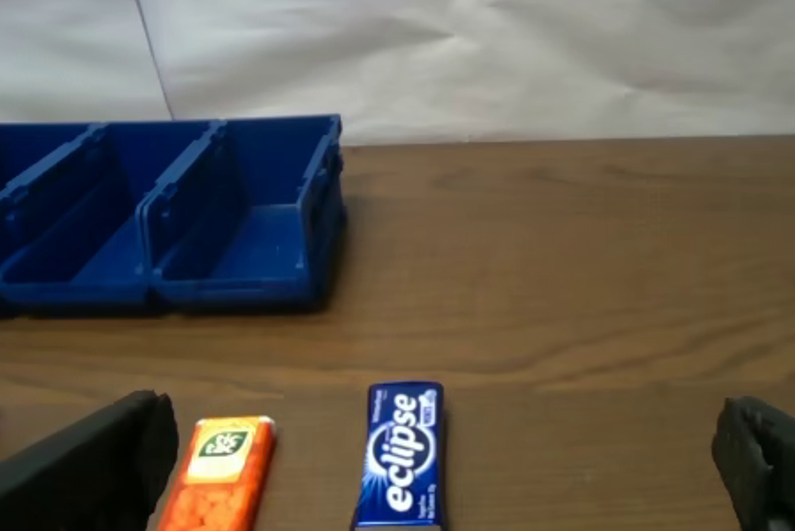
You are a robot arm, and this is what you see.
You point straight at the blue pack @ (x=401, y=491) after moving 1 in to the left and 6 in down.
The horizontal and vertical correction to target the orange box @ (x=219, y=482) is 4 in to the left and 6 in down.
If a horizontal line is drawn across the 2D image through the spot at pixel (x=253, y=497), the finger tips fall above it.
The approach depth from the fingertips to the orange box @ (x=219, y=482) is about 4 in.
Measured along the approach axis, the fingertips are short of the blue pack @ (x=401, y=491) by 3 in.
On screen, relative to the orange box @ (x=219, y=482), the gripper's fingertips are higher.
